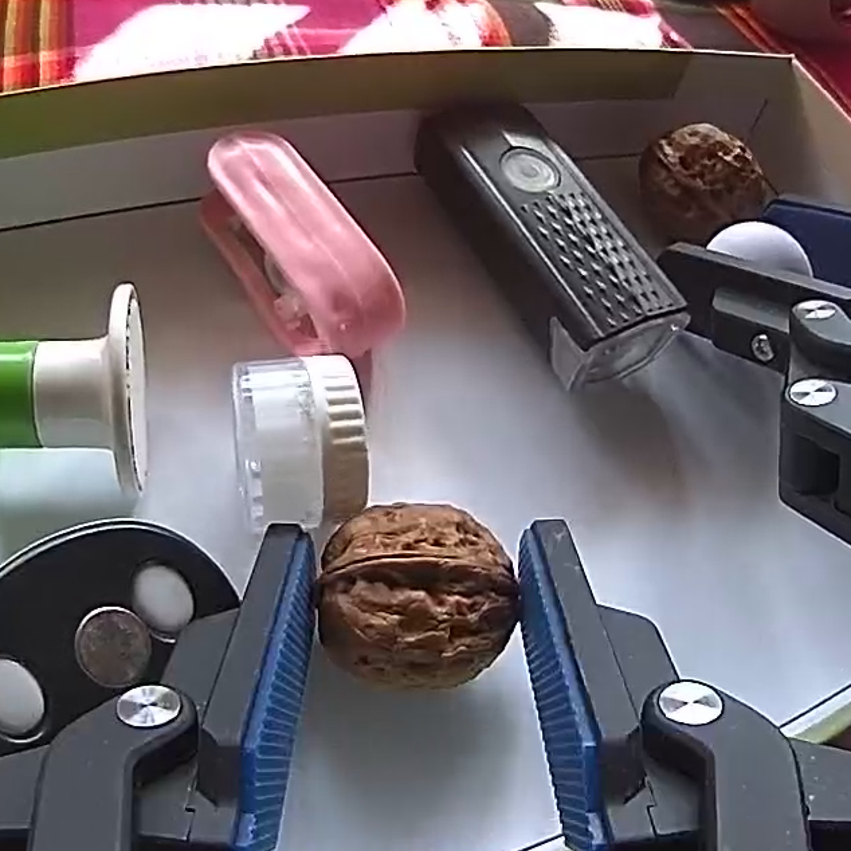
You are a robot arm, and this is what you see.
From the camera, how far is the black disc @ (14, 675)? Answer in cm. Round it. -> 9 cm
Can you tell whether the pink clip @ (305, 263) is broader than 5.4 cm? Reply YES or NO. -> NO
Estimate depth: the pink clip @ (305, 263). Answer in cm. Round it. -> 14 cm
